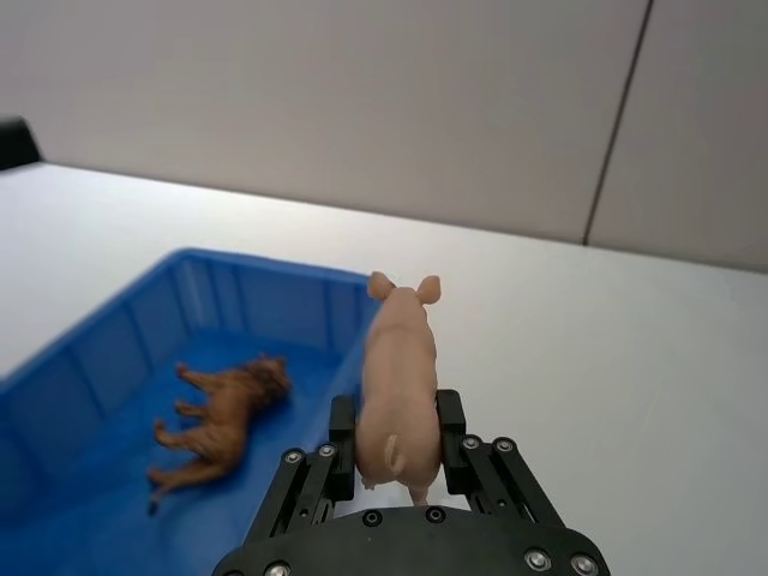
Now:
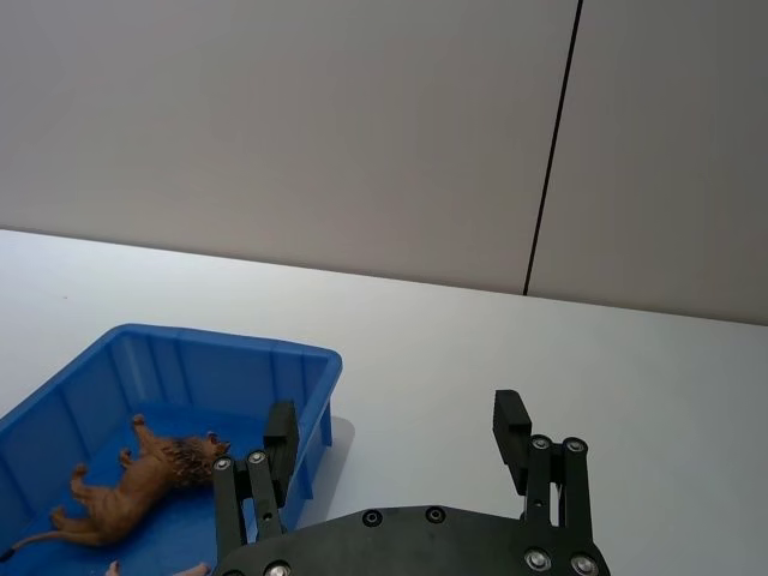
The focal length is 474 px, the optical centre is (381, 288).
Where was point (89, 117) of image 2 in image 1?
[149, 52]
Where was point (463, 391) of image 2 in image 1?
[516, 334]
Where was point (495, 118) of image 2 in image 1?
[564, 50]
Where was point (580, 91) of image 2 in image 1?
[664, 18]
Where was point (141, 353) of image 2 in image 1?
[200, 277]
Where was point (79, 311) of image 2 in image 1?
[141, 243]
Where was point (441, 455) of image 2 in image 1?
[491, 392]
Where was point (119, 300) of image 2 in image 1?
[177, 234]
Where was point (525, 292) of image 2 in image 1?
[584, 241]
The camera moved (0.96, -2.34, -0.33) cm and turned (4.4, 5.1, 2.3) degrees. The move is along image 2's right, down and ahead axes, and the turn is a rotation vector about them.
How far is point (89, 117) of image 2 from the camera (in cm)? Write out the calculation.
In image 1: (149, 52)
Lens distortion: small
Without the rotation = (149, 52) rotated by (-4.4, -5.1, -2.3) degrees = (95, 96)
Parallax in y = 96 - 117 = -21 px
Pixels from centre = 96 - 288 = -192 px
Depth = (focal length * move down - pixels from centre * move ahead) / parallax = (474 * (-2.34) - (-192) * (-0.33)) / (-21) = (-1109.16 - 63.36) / (-21) = -1172.52 / (-21) = 55.8 cm
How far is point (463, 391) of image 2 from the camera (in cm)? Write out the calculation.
In image 1: (516, 334)
Lens distortion: small
Without the rotation = (516, 334) rotated by (-4.4, -5.1, -2.3) degrees = (475, 365)
Parallax in y = 365 - 391 = -26 px
Pixels from centre = 365 - 288 = 77 px
Depth = (focal length * move down - pixels from centre * move ahead) / parallax = (474 * (-2.34) - 77 * (-0.33)) / (-26) = (-1109.16 - (-25.41)) / (-26) = -1083.75 / (-26) = 41.7 cm
